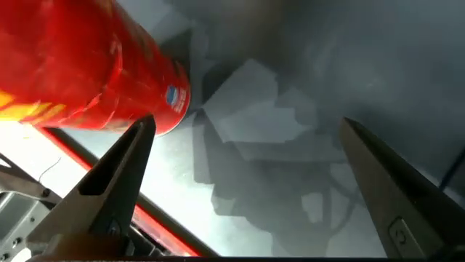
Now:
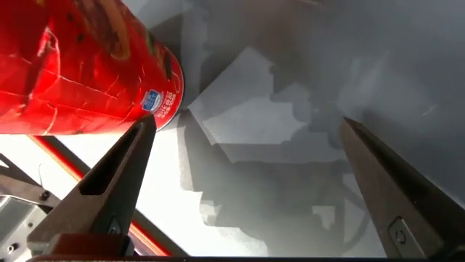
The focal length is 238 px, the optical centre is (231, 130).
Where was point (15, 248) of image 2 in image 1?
[18, 242]
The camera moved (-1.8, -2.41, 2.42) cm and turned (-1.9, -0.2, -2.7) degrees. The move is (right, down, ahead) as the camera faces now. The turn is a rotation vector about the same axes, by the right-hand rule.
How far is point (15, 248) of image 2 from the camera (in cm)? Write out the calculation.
Same point in image 1: (18, 242)
Lens distortion: small
Without the rotation = (18, 242) rotated by (1.9, 0.2, 2.7) degrees = (18, 222)
Disparity in y = 222 - 248 = -26 px
Pixels from centre = 222 - 130 = 92 px
Depth = (focal length · move down - pixels from centre · move ahead) / disparity = (238 · (-2.41) - 92 · 2.42) / (-26) = (-573.58 - 222.64) / (-26) = -796.22 / (-26) = 30.6 cm
